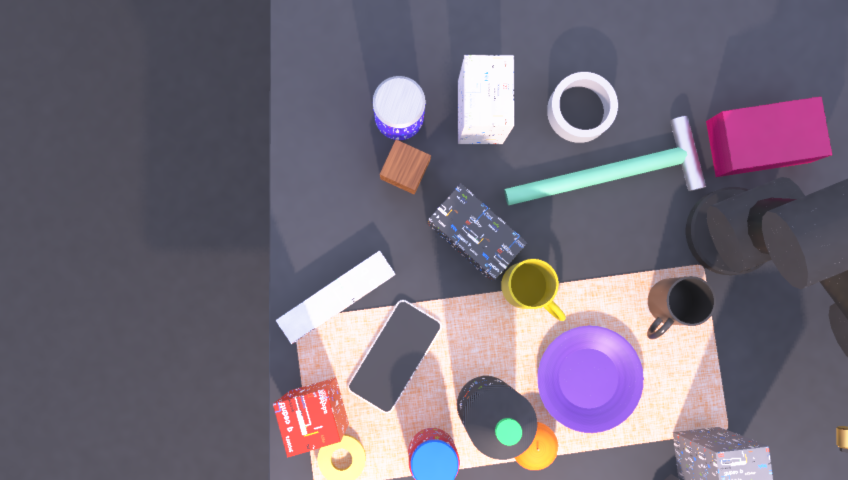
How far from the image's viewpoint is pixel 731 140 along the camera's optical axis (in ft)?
4.626

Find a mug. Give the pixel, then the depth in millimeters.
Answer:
[532, 287], 1461 millimeters

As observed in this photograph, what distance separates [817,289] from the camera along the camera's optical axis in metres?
1.477

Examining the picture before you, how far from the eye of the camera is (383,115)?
1.369 metres

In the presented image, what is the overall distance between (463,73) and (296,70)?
0.279 meters

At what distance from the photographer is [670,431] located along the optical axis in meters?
1.456

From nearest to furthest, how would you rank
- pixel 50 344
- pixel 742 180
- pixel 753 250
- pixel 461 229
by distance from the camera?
pixel 753 250 → pixel 461 229 → pixel 742 180 → pixel 50 344

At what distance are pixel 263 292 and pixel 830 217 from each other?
4.526 feet

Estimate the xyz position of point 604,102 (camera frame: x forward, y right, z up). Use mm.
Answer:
(1476, 273, 208)

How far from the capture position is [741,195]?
1.334m

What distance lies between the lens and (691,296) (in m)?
1.466

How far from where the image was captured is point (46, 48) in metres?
2.236

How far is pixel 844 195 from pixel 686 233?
35.3 cm

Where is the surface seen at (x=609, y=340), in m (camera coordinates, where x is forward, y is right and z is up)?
(1.448, 0.275, -0.149)

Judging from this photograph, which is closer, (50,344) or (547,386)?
(547,386)

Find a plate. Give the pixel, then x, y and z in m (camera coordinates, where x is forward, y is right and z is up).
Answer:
[590, 379], at (1.454, 0.248, -0.208)

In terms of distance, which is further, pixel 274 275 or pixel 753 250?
pixel 274 275

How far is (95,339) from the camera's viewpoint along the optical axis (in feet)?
7.201

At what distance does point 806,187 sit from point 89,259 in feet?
4.998
